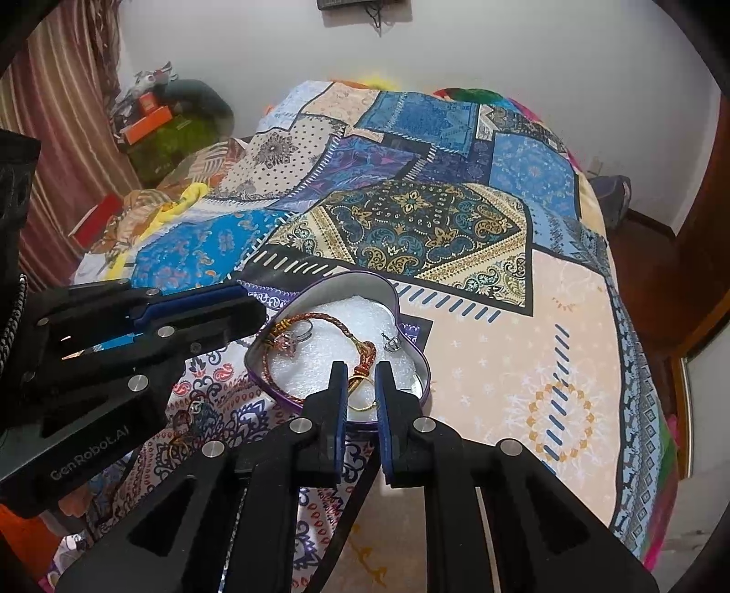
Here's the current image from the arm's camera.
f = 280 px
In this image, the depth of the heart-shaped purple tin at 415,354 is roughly 14.9 centimetres.
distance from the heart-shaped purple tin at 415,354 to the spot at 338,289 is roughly 6.8 centimetres
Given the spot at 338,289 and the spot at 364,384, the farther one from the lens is the spot at 338,289.
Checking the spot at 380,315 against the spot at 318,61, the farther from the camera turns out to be the spot at 318,61.
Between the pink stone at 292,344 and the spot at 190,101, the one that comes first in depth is the pink stone at 292,344.
